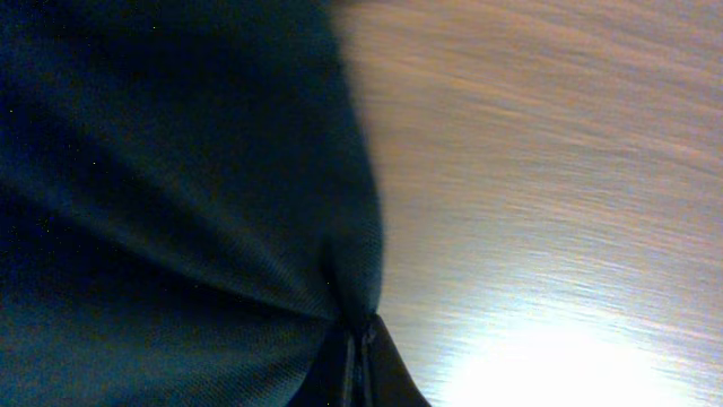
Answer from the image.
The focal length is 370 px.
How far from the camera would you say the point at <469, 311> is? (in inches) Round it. The depth is 4 in.
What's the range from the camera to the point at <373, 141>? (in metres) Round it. I'd estimate 0.10 m.
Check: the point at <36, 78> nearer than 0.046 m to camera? no
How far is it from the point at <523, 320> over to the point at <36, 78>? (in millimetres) 145 mm
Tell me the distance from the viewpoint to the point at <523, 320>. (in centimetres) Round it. 11 cm.
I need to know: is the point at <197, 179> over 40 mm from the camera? yes
